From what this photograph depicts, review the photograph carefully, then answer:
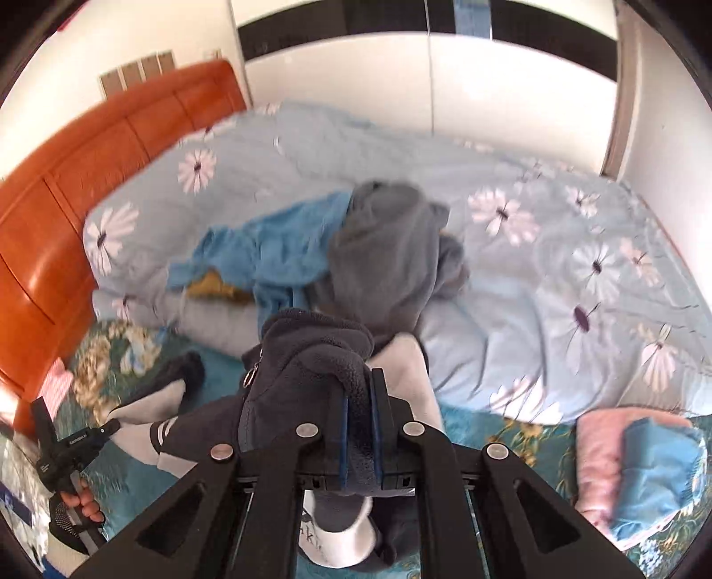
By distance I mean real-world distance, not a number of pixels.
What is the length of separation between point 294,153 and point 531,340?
0.910m

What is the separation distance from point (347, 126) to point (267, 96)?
63.1cm

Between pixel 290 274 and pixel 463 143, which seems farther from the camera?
pixel 463 143

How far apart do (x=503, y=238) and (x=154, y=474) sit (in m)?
0.842

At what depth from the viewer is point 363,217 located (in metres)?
0.362

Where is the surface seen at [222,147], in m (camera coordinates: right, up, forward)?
(-0.445, 0.529, 0.727)

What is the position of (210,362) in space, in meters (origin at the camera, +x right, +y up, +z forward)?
(-0.278, -0.110, 0.463)

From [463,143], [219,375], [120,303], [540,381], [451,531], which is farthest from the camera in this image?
[463,143]

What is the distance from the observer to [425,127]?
115.0cm

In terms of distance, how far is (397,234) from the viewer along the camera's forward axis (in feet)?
1.181

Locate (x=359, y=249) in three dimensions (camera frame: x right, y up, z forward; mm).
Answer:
(5, 72, 351)

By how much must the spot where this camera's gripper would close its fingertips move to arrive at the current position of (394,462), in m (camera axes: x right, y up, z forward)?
(0.010, -0.007, -0.063)

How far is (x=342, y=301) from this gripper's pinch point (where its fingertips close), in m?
0.226

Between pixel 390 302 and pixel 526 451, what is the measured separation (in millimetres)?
310

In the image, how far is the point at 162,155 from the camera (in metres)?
0.635

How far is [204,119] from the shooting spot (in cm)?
84.1

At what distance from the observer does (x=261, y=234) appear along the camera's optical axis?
494 millimetres

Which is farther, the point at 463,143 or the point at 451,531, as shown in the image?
the point at 463,143

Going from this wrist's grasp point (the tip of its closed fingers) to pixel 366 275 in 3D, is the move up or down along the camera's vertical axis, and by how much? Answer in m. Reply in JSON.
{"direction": "up", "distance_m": 0.074}

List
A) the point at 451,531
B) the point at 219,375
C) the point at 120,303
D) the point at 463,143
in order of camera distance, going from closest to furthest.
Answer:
the point at 451,531
the point at 219,375
the point at 120,303
the point at 463,143

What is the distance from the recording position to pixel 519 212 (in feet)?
2.011

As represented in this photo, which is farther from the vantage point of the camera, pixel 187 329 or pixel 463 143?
pixel 463 143

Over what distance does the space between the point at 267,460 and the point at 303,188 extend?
0.836m

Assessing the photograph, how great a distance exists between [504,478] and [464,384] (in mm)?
342

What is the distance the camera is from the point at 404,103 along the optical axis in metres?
1.078

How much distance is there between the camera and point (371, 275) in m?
0.351

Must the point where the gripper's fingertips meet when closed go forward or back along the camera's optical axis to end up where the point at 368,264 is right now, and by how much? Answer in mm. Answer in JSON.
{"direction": "forward", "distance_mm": 222}
